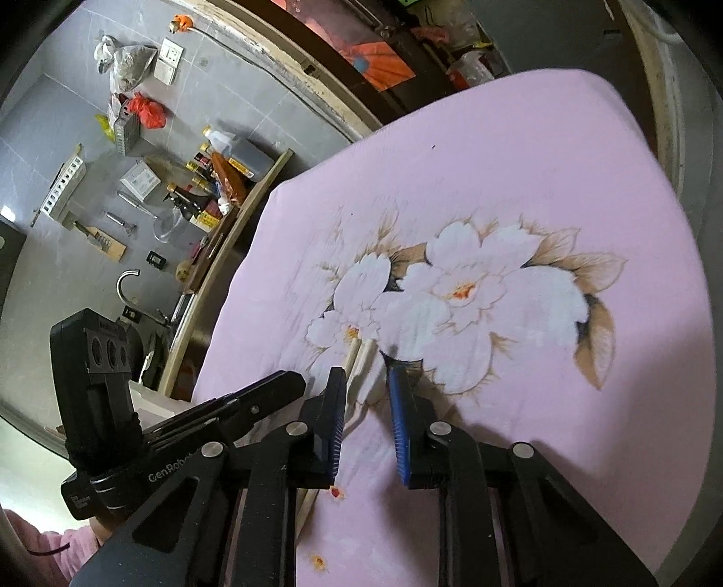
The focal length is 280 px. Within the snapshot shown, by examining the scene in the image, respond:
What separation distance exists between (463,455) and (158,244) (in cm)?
120.3

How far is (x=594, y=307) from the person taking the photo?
0.08m

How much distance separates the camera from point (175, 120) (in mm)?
635

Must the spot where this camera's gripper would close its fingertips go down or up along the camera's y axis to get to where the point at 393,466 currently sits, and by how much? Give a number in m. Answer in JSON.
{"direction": "down", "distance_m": 0.032}

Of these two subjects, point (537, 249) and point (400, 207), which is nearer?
point (537, 249)

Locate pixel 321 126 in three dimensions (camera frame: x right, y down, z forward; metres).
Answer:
(-0.106, -0.450, 0.592)

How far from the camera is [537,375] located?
3.28 inches

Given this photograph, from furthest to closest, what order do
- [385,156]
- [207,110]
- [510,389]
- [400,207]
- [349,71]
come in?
[207,110] > [349,71] > [385,156] > [400,207] > [510,389]

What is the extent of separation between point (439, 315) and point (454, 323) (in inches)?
0.40

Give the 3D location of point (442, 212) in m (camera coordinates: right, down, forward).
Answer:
(0.048, -0.055, 0.157)

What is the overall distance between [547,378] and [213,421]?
145 millimetres

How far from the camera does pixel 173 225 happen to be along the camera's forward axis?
2.956ft

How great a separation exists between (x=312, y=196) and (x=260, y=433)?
262 millimetres

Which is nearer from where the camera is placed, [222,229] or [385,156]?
[385,156]

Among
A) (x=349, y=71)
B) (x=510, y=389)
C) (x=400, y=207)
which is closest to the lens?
(x=510, y=389)

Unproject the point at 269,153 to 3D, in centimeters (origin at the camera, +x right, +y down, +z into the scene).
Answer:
(-29.3, -47.0, 73.8)

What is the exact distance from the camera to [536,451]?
0.202 feet

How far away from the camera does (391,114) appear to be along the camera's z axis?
0.62 meters

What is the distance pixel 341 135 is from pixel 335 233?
20.41 inches

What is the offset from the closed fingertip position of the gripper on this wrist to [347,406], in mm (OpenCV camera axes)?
(-9, 16, 9)

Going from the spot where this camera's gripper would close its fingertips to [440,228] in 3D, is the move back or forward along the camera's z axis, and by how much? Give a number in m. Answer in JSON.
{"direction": "forward", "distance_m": 0.023}

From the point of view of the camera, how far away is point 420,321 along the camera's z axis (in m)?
0.13

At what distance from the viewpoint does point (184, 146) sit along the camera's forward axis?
2.545 feet

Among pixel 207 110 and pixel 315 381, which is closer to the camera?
pixel 315 381

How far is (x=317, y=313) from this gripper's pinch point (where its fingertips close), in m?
0.09

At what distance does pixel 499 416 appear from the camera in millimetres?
86

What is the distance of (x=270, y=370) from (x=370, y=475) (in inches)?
5.20
